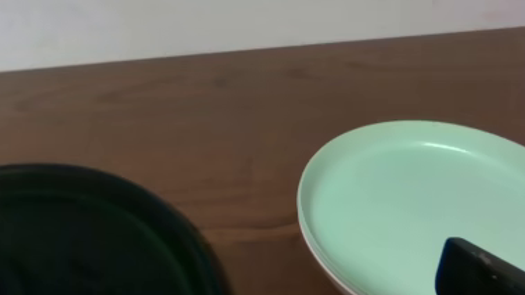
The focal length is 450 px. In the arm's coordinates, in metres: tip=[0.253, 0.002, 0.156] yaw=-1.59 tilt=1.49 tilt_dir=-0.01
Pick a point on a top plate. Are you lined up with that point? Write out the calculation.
Top plate: pixel (460, 207)
Where the gripper would land if lowered straight down: below the picture
Error right in the picture ≈ 0.163 m
Error up in the picture ≈ 0.184 m
Picture right, in the arm's axes = (cos(yaw), sin(yaw)) = (cos(-1.59), sin(-1.59)) = (-0.019, -1.000)
Picture up, in the arm's axes = (-sin(yaw), cos(yaw)) = (1.000, -0.019)
Move = error right × picture right + error up × picture up = 0.163 × (-0.019, -1.000) + 0.184 × (1.000, -0.019) = (0.181, -0.166) m
New position = tip + move = (0.253, 0.002) + (0.181, -0.166) = (0.434, -0.164) m
Distance to move = √(0.181² + (-0.166)²) = 0.246 m
Lined up (within 0.02 m)? 0.246 ≥ 0.02, so no
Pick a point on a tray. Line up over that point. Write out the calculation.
Tray: pixel (46, 255)
Where the gripper would land if lowered straight down: below the picture
Error right in the picture ≈ -0.137 m
Error up in the picture ≈ 0.166 m
Picture right, in the arm's axes = (cos(yaw), sin(yaw)) = (cos(-1.59), sin(-1.59)) = (-0.019, -1.000)
Picture up, in the arm's axes = (-sin(yaw), cos(yaw)) = (1.000, -0.019)
Move = error right × picture right + error up × picture up = -0.137 × (-0.019, -1.000) + 0.166 × (1.000, -0.019) = (0.169, 0.134) m
New position = tip + move = (0.253, 0.002) + (0.169, 0.134) = (0.422, 0.136) m
Distance to move = √(0.169² + 0.134²) = 0.216 m
Lined up before the move (within 0.02 m)? 0.216 ≥ 0.02, so no
